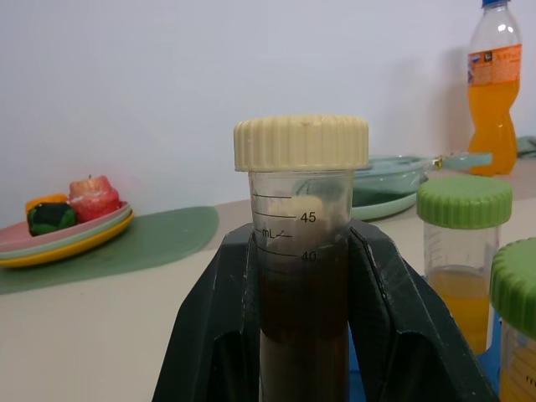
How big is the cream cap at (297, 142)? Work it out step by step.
Real size ≈ 3.1 cm
Edge pixels: (234, 144), (368, 141)
Apparent size = √((368 − 234)² + (144 − 141)²) = 134 px
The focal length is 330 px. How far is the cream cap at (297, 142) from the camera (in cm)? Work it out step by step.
Depth = focal length × real size ÷ apparent size = 330 × 3.1 ÷ 134 = 7.6 cm
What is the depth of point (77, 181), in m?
0.570
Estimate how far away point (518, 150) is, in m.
0.529
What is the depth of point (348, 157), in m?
0.073
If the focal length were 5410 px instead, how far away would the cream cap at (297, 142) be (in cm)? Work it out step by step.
Depth = focal length × real size ÷ apparent size = 5410 × 3.1 ÷ 134 = 125.2 cm
